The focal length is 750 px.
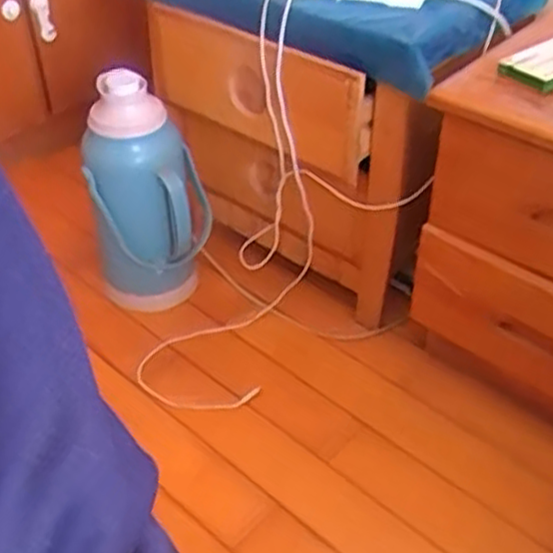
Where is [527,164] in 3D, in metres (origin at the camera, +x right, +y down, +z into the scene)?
(0.278, -0.124, 0.835)

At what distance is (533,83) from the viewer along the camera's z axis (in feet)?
2.875

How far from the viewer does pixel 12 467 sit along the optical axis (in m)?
0.267

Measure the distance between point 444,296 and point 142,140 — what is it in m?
0.485

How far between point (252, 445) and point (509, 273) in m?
0.435

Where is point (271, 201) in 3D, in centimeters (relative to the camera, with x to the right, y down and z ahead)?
(-0.9, -12.0, 119.8)

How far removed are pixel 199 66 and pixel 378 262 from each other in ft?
1.298

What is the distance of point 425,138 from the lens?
0.953 m

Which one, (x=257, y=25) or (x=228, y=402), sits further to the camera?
(x=228, y=402)

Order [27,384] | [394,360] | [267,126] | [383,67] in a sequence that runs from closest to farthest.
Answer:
[27,384] < [383,67] < [267,126] < [394,360]

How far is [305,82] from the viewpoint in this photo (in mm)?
1022

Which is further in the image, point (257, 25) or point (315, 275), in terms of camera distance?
point (315, 275)

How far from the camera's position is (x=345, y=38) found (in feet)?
3.316

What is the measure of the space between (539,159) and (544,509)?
0.464 m

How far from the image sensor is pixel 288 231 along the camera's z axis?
1.201 meters

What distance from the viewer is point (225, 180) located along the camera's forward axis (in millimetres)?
1284

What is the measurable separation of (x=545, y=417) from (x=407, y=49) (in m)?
0.536

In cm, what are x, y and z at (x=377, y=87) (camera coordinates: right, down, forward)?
(12.7, -23.8, 94.7)

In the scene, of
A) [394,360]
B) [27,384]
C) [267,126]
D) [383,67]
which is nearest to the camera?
[27,384]

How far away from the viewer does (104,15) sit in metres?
1.489

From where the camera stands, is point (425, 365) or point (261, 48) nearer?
point (261, 48)

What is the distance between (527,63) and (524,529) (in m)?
0.576

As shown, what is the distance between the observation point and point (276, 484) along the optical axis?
1021mm
